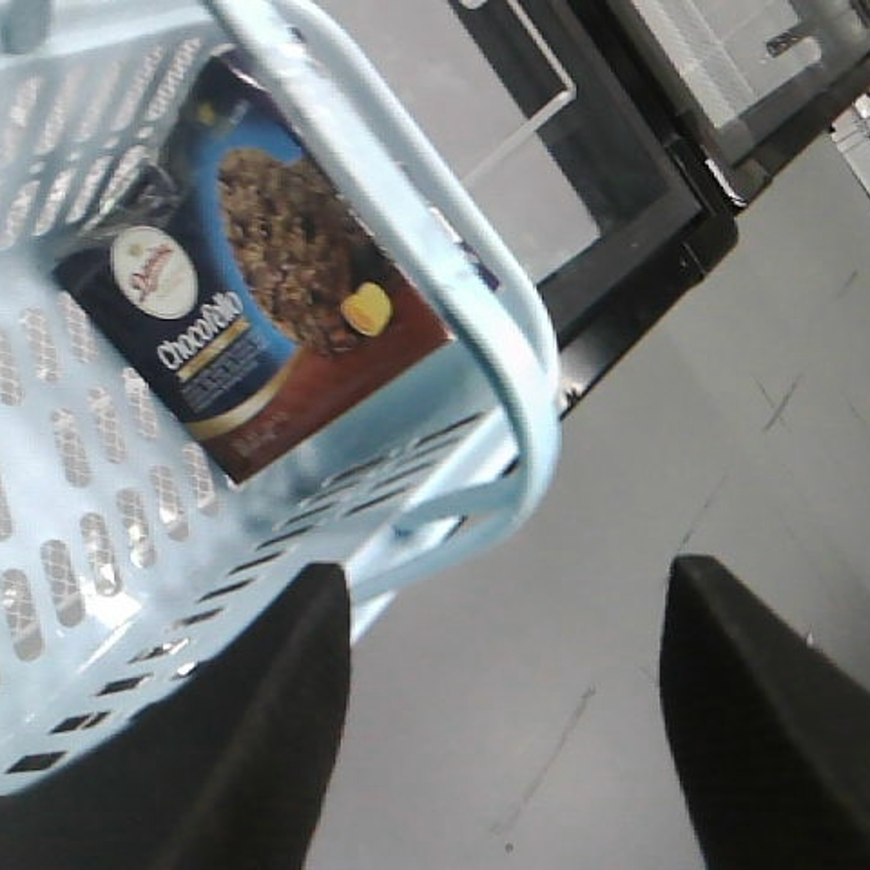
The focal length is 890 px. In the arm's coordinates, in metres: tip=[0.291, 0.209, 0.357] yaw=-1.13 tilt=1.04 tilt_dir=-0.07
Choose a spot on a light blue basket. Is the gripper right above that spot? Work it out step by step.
Light blue basket: at (62, 492)
Going straight down, the gripper lands at: (514, 619)
Gap right in the picture ≈ 0.011 m (measured parallel to the ground, though from here the point appears left of the landing spot)
Gap up in the picture ≈ 0.105 m
Picture right, in the arm's axes = (cos(yaw), sin(yaw)) = (cos(-1.13), sin(-1.13)) = (0.427, -0.904)
Picture up, in the arm's axes = (-sin(yaw), cos(yaw)) = (0.904, 0.427)
Move = gap right · picture right + gap up · picture up = 0.011 · (0.427, -0.904) + 0.105 · (0.904, 0.427) = (0.100, 0.035) m
Goal = tip + move = (0.291, 0.209) + (0.100, 0.035) = (0.391, 0.244) m
Distance to move = √(0.100² + 0.035²) = 0.106 m
Lined up (within 0.02 m)? 0.106 ≥ 0.02, so no
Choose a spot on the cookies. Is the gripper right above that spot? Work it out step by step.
Cookies: at (252, 272)
Going straight down, the gripper lands at: (514, 619)
Gap right in the picture ≈ 0.041 m (measured parallel to the ground, though from here the point appears left of the landing spot)
Gap up in the picture ≈ 0.182 m
Picture right, in the arm's axes = (cos(yaw), sin(yaw)) = (cos(-1.13), sin(-1.13)) = (0.427, -0.904)
Picture up, in the arm's axes = (-sin(yaw), cos(yaw)) = (0.904, 0.427)
Move = gap right · picture right + gap up · picture up = 0.041 · (0.427, -0.904) + 0.182 · (0.904, 0.427) = (0.182, 0.041) m
Goal = tip + move = (0.291, 0.209) + (0.182, 0.041) = (0.473, 0.250) m
Distance to move = √(0.182² + 0.041²) = 0.187 m
Lined up (within 0.02 m)? 0.187 ≥ 0.02, so no
